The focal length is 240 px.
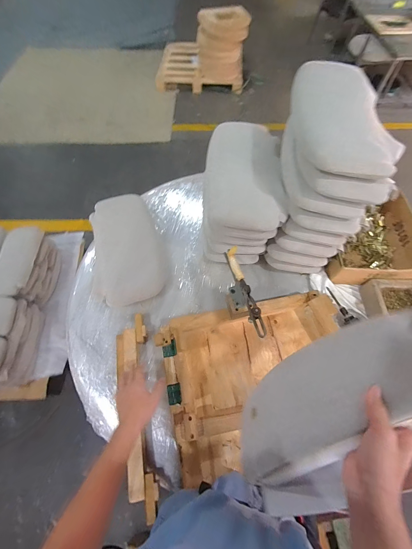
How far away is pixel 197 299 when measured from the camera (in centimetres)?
82.9

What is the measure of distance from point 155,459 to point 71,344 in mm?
420

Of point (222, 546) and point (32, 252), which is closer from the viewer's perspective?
point (222, 546)

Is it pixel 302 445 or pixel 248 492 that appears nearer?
pixel 302 445

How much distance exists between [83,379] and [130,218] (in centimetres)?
56.7

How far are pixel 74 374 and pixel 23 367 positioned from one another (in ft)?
2.648

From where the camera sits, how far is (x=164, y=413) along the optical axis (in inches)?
26.45

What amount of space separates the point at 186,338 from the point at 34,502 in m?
1.384

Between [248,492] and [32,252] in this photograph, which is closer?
[248,492]

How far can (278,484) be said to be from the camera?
412mm

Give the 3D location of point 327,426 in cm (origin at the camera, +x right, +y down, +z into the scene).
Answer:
(19.1, 24.1, 38.3)

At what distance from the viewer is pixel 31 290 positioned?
1.433 metres

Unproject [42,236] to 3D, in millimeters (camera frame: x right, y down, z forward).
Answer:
(-1016, -236, 1503)

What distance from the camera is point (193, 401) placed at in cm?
66.7

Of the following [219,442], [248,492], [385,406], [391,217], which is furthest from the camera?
[391,217]

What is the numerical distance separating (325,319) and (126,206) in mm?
806

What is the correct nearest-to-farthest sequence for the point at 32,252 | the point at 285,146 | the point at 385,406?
the point at 385,406 < the point at 285,146 < the point at 32,252

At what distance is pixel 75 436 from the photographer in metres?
1.370

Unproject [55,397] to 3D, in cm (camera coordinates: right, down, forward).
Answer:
(-87.3, 71.5, 140.2)

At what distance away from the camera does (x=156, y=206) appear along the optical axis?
1.007m

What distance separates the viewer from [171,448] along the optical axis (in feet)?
2.077

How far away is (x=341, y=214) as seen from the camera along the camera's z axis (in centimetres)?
63.0

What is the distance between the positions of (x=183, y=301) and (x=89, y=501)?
0.518 metres
